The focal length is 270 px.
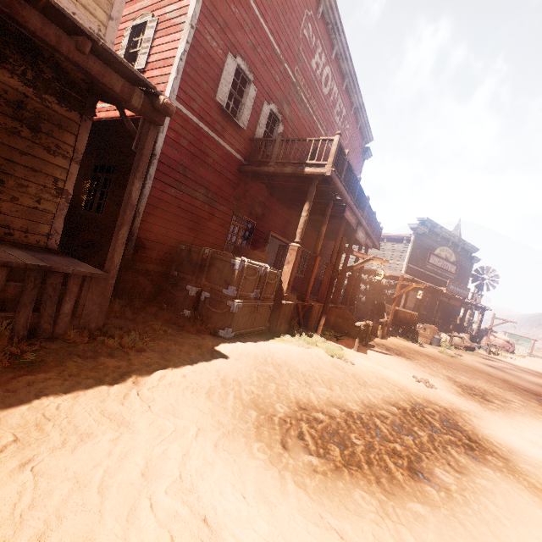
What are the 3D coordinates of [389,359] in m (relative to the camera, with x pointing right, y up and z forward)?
(3.82, -2.84, 8.71)

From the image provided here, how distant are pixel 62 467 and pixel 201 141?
7507 millimetres

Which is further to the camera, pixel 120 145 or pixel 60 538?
pixel 120 145

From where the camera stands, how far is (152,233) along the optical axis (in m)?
6.91

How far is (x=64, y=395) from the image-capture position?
2.67m

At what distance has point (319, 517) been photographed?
2102 millimetres

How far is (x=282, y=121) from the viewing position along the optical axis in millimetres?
10438

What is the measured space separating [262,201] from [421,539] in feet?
32.4

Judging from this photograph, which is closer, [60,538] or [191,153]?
[60,538]

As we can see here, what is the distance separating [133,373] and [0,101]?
458 cm

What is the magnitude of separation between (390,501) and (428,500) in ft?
1.64

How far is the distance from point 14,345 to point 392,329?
19487mm

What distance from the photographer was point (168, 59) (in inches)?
262

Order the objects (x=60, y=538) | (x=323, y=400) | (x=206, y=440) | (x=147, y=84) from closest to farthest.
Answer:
1. (x=60, y=538)
2. (x=206, y=440)
3. (x=147, y=84)
4. (x=323, y=400)

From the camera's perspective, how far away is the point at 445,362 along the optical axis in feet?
37.6

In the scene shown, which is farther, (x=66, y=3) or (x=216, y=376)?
(x=66, y=3)

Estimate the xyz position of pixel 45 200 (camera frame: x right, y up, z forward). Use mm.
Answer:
(-4037, 1265, 4848)

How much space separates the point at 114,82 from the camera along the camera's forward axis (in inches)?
138

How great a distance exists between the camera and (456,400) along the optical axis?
6195 mm

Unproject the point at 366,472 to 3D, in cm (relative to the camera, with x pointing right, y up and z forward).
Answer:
(98, -207, 278)

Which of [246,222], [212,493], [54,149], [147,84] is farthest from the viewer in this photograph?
[246,222]

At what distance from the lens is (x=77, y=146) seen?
198 inches

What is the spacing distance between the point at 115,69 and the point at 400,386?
25.4ft
